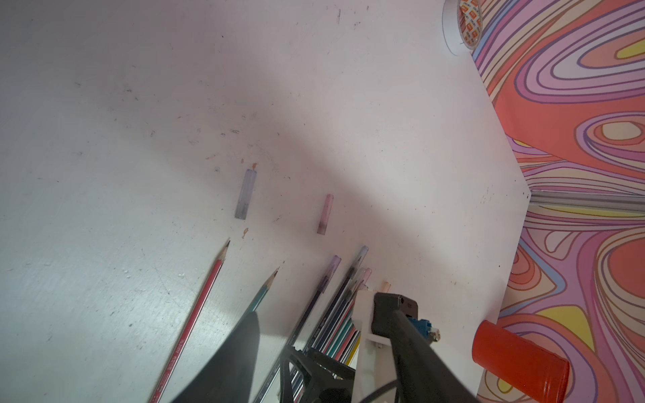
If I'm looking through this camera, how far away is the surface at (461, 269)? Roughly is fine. ~50 cm
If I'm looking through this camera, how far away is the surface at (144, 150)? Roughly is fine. ~18 cm
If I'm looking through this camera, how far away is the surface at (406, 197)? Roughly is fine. ~37 cm
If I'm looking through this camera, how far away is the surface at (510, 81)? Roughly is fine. ~49 cm
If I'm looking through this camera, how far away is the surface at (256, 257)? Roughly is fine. ~24 cm
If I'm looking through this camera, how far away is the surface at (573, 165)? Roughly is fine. ~60 cm
